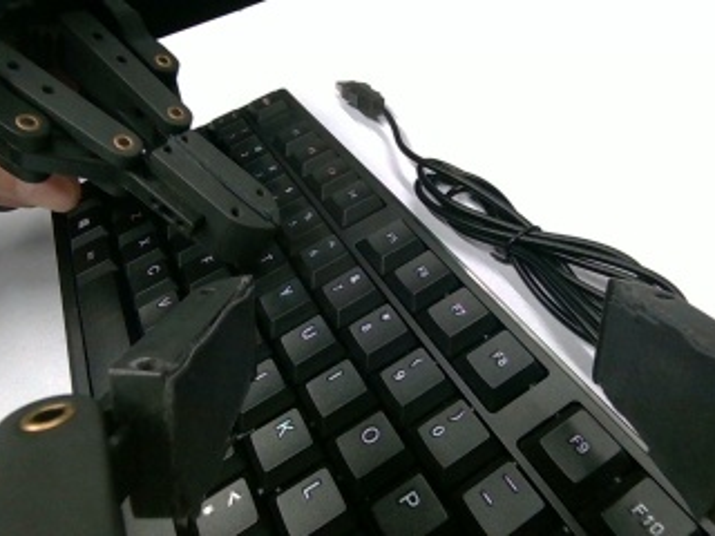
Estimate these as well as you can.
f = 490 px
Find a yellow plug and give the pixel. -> Yellow plug not visible.
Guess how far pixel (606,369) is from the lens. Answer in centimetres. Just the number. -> 9.1
